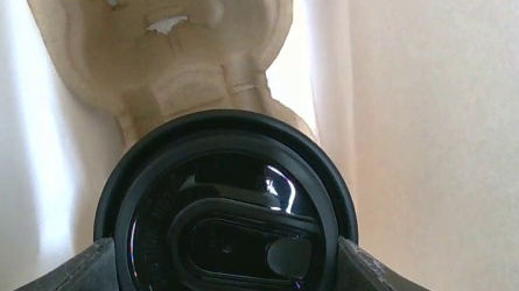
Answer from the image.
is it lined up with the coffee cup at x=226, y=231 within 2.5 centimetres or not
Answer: Yes
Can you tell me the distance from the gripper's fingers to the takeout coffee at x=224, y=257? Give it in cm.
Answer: 0.6 centimetres
